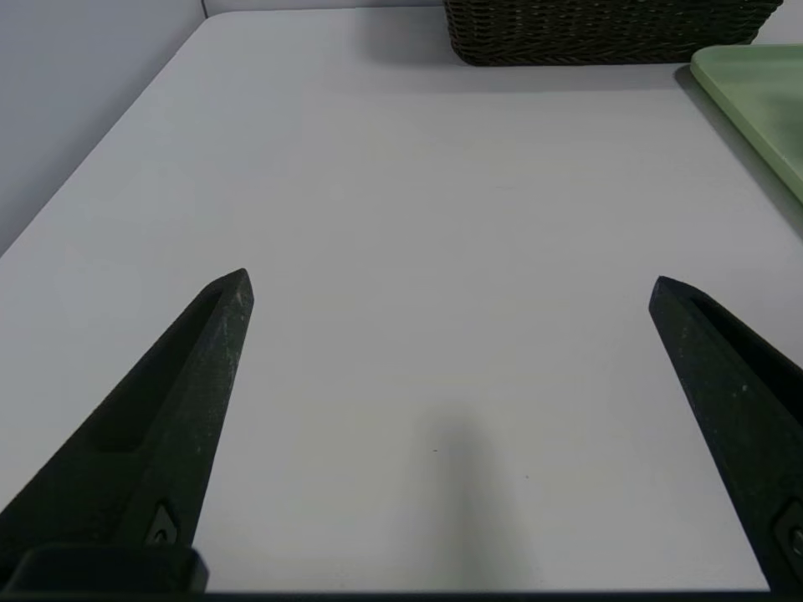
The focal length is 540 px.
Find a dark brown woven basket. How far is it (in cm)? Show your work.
Pixel: (507, 32)
Endpoints: (449, 32), (757, 32)
Size in pixels = 757 - 449 = 308 px
Actual size ~ 23.8 cm
Distance = focal length * actual size / size in pixels = 540 * 23.8 / 308 = 41.7 cm
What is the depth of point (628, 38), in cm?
41.3
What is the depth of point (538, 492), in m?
0.182
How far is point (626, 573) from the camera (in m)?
0.162
